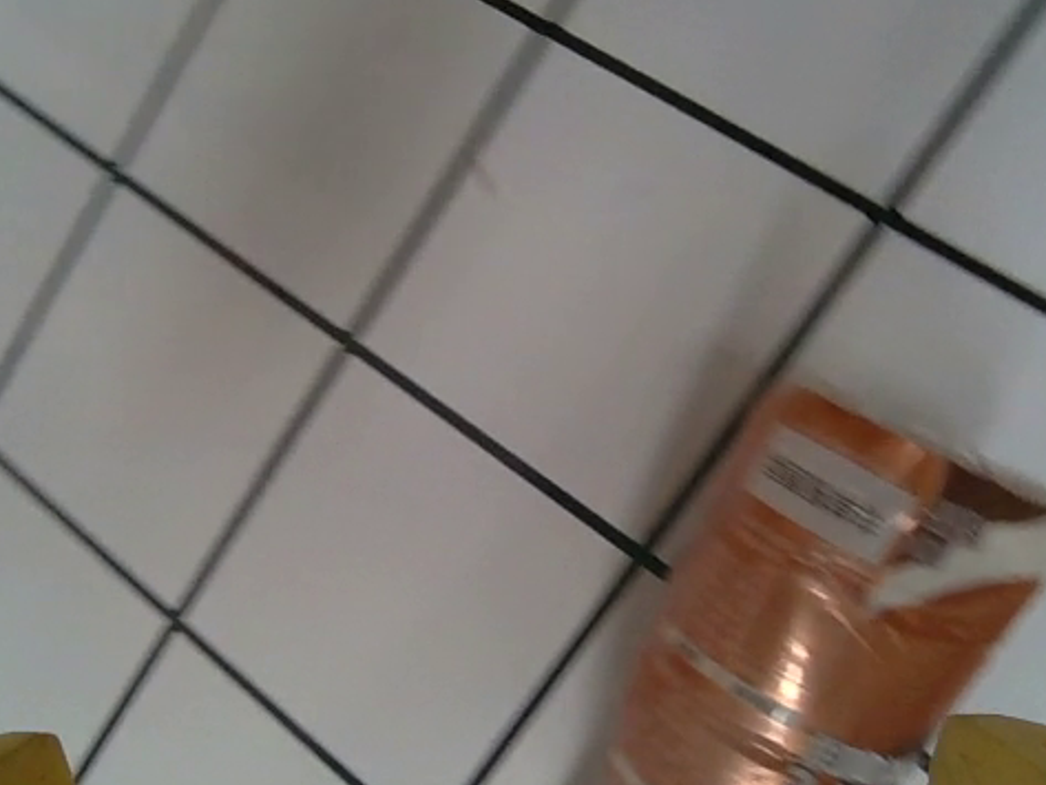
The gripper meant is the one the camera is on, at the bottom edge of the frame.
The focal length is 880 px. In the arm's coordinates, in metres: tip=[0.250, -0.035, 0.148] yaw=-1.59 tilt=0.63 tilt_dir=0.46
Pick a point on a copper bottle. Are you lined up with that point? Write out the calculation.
Copper bottle: pixel (786, 688)
Going straight down, the gripper lands at: (635, 656)
Error right in the image ≈ 0.028 m
Error up in the image ≈ -0.003 m
Image right, in the arm's axes = (cos(yaw), sin(yaw)) = (cos(-1.59), sin(-1.59)) = (-0.019, -1.000)
Image up, in the arm's axes = (-sin(yaw), cos(yaw)) = (1.000, -0.019)
Move = error right × image right + error up × image up = 0.028 × (-0.019, -1.000) + (-0.003) × (1.000, -0.019) = (-0.004, -0.028) m
Goal = tip + move = (0.250, -0.035) + (-0.004, -0.028) = (0.246, -0.063) m
Distance to move = √((-0.004)² + (-0.028)²) = 0.028 m
Lined up (within 0.02 m)? 0.028 ≥ 0.02, so no
